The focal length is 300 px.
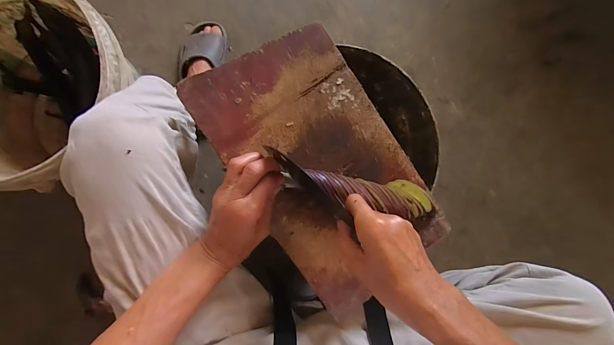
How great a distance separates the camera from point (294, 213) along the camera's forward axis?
397 mm

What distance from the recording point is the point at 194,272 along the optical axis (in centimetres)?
32.9

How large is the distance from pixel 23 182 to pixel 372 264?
1.445ft

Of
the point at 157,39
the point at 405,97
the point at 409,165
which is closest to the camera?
the point at 409,165

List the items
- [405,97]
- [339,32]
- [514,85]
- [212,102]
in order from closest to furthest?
1. [212,102]
2. [405,97]
3. [339,32]
4. [514,85]

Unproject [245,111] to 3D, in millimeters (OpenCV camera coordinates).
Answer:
(-78, -78, 383)

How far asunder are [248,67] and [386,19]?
58.5cm

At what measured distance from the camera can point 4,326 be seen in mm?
778

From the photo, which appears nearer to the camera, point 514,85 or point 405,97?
point 405,97

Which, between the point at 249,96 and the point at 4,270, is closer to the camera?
the point at 249,96

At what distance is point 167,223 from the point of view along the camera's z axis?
1.096 ft

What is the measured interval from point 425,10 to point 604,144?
2.606 feet

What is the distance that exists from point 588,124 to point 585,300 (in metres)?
0.99

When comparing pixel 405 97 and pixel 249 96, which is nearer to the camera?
pixel 249 96

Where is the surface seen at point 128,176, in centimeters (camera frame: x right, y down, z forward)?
(-18.2, 0.4, 30.5)

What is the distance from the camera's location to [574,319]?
37.6 cm

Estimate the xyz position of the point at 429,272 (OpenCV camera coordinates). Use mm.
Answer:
(110, 90, 269)

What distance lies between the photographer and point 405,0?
2.655 feet

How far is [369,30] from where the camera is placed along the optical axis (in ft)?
2.63

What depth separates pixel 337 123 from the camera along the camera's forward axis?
405mm

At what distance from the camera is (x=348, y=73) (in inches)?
16.02

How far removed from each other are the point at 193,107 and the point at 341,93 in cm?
19.2

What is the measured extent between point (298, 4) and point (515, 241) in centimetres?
89.9
